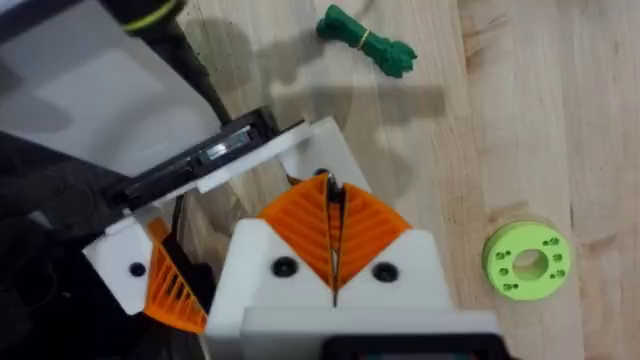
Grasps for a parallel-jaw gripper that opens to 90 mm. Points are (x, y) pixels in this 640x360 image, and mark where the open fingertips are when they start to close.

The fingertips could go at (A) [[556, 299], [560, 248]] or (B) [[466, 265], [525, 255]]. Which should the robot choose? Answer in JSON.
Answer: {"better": "B", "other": "finger_hits_object"}

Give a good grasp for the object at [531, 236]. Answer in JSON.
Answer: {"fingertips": [[486, 290], [521, 257]]}

